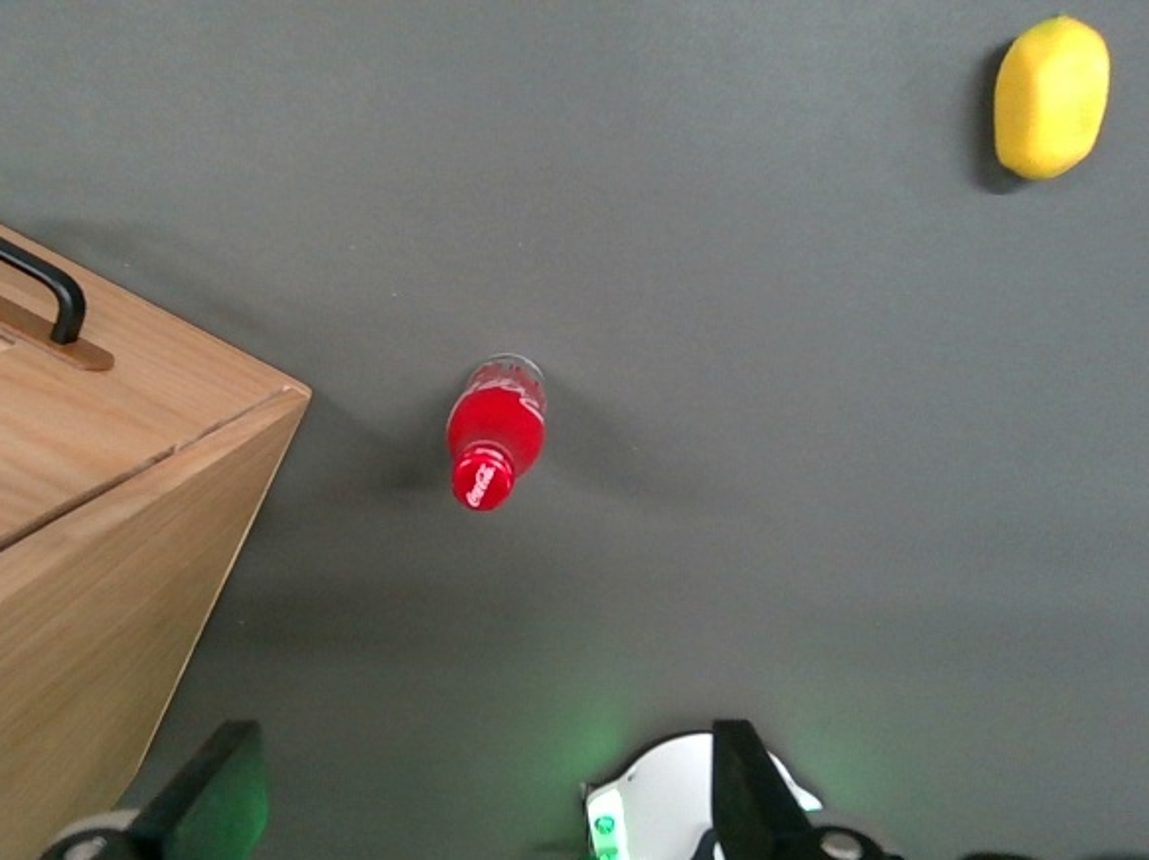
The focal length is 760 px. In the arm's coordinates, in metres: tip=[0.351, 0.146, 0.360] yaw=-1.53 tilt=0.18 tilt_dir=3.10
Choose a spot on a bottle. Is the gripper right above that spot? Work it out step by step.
Bottle: at (498, 415)
Spot straight below the gripper: (513, 448)
Offset right in the picture: about -0.009 m
Offset up in the picture: about 0.009 m
Picture right, in the arm's axes = (cos(yaw), sin(yaw)) = (cos(-1.53), sin(-1.53)) = (0.041, -0.999)
Picture up, in the arm's axes = (-sin(yaw), cos(yaw)) = (0.999, 0.041)
Move = offset right * picture right + offset up * picture up = -0.009 * (0.041, -0.999) + 0.009 * (0.999, 0.041) = (0.009, 0.009) m
Goal = tip + move = (0.351, 0.146) + (0.009, 0.009) = (0.360, 0.155) m
Distance to move = sqrt(0.009^2 + 0.009^2) = 0.013 m
Lined up (within 0.02 m)? 0.013 < 0.02, so yes
